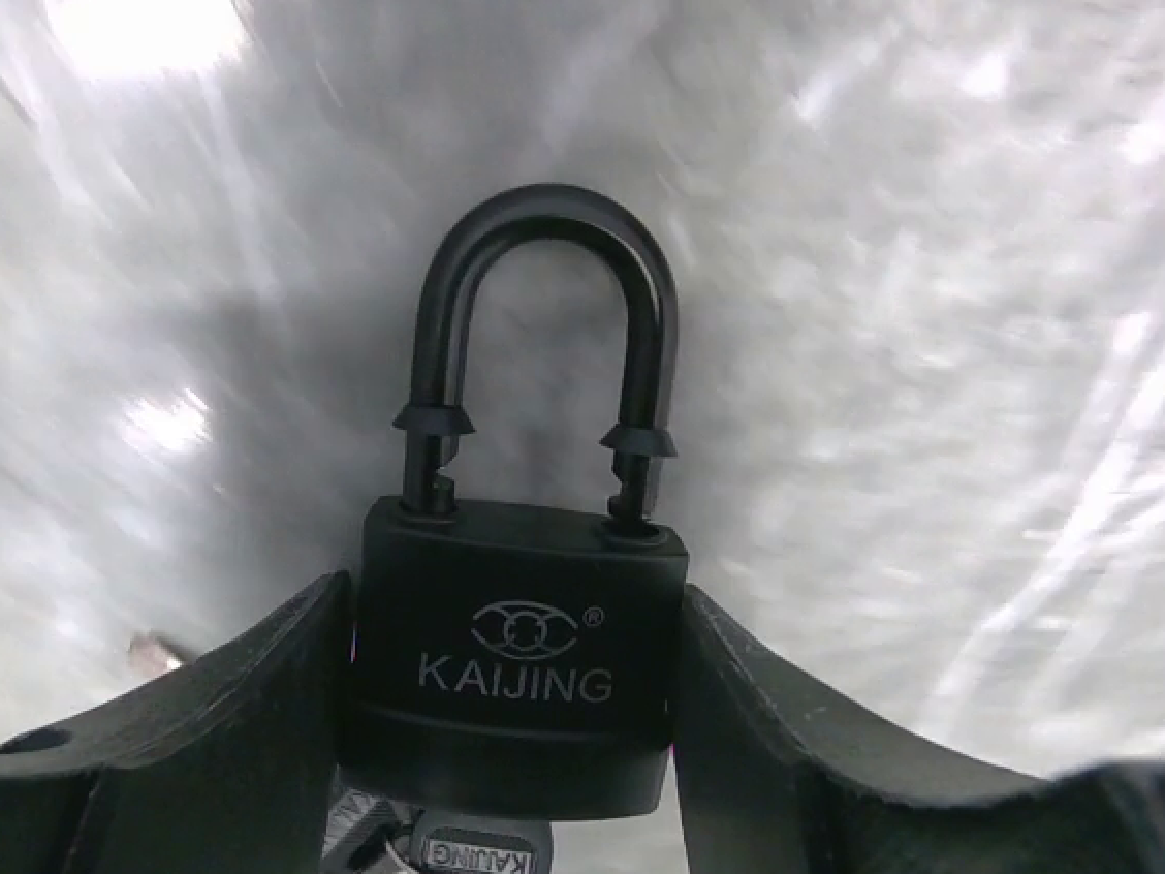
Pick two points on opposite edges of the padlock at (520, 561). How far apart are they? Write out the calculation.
Actual size ≈ 10.1 cm
Edge pixels: (495, 815), (559, 186)
Size in the image = √((559 − 495)² + (815 − 186)²) = 632 px
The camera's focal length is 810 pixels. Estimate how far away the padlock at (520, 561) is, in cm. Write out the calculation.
Depth = focal length × actual size / size in the image = 810 × 10.1 / 632 = 12.9 cm
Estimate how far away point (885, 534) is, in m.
0.174
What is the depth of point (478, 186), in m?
0.125
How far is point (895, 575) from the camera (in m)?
0.180
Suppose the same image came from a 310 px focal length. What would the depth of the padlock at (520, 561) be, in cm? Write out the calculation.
Depth = focal length × actual size / size in the image = 310 × 10.1 / 632 = 5.0 cm
